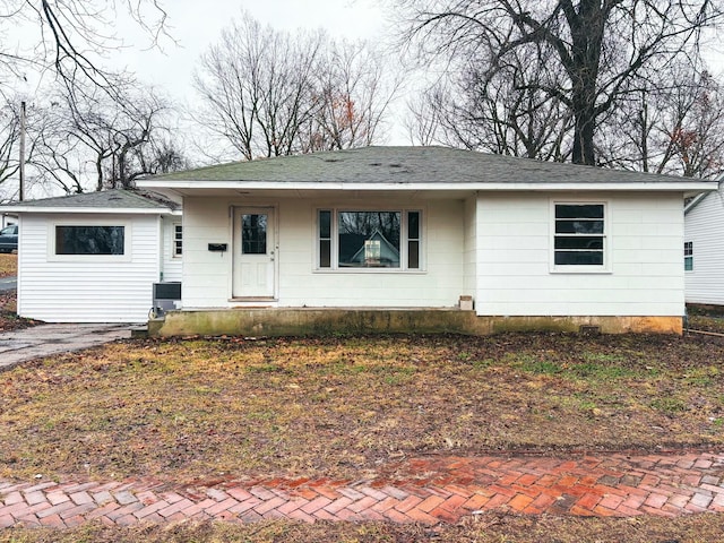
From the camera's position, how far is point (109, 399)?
472 cm

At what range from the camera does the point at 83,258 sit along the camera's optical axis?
1198 centimetres

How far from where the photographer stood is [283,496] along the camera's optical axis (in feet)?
9.09

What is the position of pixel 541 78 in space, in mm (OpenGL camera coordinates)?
(6210, 6680, -16094)

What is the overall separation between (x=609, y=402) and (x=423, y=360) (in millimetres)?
2630

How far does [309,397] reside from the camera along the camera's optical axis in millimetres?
4832

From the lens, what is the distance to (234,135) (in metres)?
25.6

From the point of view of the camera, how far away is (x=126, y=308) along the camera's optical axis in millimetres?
12148

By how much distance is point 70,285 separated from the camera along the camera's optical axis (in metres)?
12.0

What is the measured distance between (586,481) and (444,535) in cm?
118

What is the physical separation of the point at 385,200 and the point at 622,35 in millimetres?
9560

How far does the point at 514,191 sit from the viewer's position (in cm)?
866

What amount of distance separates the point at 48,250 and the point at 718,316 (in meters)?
19.2

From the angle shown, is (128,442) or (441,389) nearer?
(128,442)

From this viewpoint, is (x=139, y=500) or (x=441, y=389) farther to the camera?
(x=441, y=389)

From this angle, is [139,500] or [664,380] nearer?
[139,500]

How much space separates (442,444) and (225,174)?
6.86m

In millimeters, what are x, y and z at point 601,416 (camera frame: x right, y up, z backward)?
(2156, -1310, -4188)

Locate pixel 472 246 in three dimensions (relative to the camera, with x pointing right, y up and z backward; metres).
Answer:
(2.14, 0.49, -9.03)

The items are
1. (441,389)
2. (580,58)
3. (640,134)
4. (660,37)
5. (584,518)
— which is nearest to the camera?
(584,518)

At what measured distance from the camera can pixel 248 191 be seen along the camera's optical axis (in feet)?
29.0

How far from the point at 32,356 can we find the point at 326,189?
5.44 m

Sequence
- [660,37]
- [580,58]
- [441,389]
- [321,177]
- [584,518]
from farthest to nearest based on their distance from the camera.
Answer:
1. [580,58]
2. [660,37]
3. [321,177]
4. [441,389]
5. [584,518]
